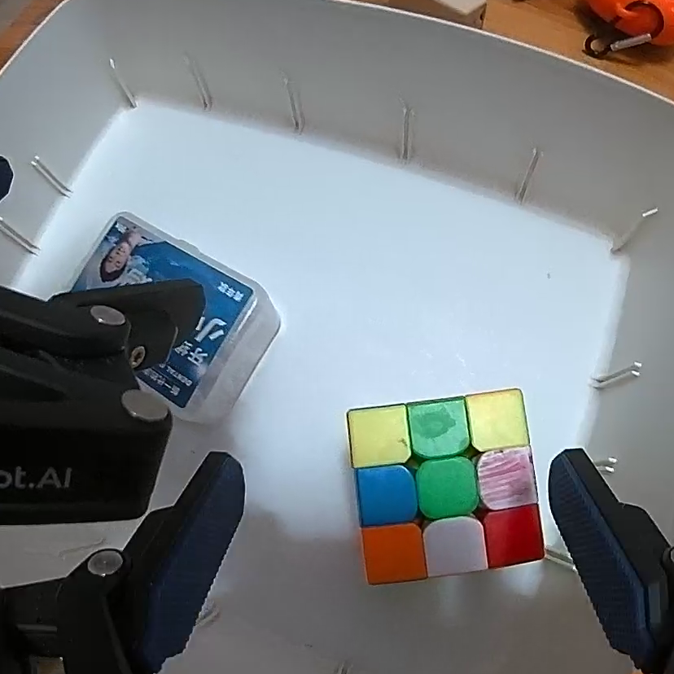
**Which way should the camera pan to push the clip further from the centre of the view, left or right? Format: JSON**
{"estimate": "left"}

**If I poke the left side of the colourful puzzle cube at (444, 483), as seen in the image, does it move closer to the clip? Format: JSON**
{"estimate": "yes"}

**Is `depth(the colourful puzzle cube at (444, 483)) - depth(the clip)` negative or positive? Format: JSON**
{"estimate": "negative"}

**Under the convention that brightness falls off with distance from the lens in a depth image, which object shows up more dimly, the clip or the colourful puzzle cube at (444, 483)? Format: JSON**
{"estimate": "the clip"}

